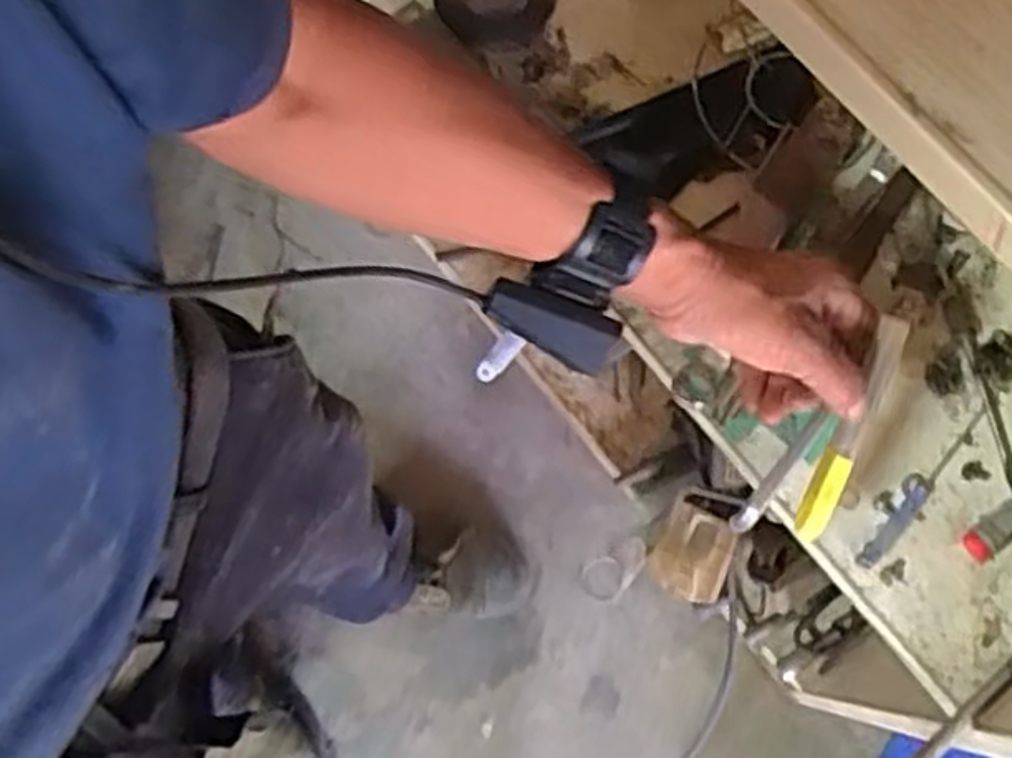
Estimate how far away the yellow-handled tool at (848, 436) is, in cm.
58.6
